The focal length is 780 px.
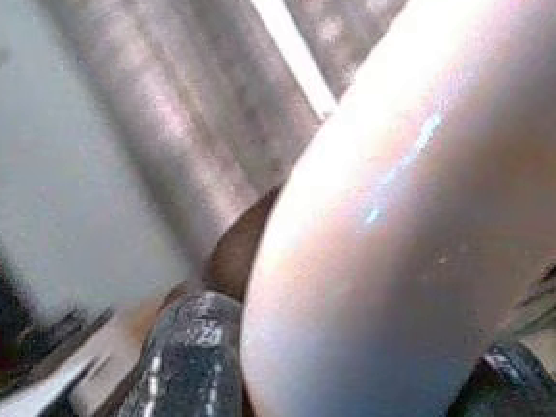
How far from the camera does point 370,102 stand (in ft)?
0.212

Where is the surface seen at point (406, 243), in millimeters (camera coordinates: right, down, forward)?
(10, 3, 62)

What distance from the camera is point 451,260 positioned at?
62 mm

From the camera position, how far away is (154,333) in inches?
2.90

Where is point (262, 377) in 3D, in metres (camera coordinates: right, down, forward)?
(-0.001, 0.015, 0.069)

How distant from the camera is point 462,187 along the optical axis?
61 millimetres

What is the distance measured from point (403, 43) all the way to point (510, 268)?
20 millimetres

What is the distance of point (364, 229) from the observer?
0.207 ft

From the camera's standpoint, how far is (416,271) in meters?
0.062

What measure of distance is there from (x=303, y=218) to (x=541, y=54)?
23 millimetres

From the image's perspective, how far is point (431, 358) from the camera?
65 mm

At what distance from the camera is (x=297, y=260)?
66 millimetres

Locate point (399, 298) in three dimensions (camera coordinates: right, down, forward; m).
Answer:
(0.010, 0.007, 0.063)

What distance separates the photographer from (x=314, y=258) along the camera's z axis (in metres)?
0.065

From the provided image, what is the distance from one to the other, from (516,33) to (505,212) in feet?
0.044
